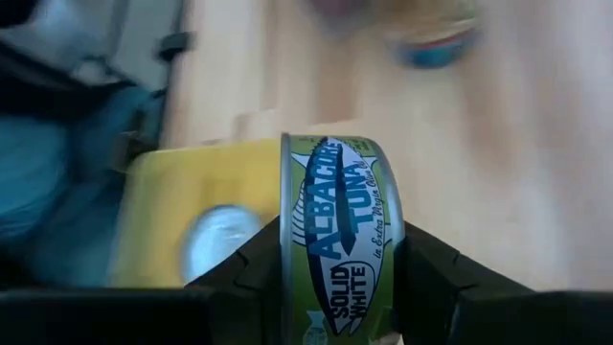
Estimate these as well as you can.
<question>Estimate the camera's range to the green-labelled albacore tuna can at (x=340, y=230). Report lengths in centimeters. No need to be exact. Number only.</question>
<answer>8</answer>
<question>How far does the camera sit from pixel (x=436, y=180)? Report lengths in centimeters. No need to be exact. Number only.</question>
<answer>25</answer>
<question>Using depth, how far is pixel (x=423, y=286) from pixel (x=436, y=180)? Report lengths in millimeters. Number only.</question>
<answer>191</answer>
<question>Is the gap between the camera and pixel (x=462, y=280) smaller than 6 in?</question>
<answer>Yes</answer>
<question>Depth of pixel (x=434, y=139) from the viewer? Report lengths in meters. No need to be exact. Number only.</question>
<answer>0.26</answer>
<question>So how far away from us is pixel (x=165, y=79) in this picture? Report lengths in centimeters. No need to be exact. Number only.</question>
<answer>40</answer>
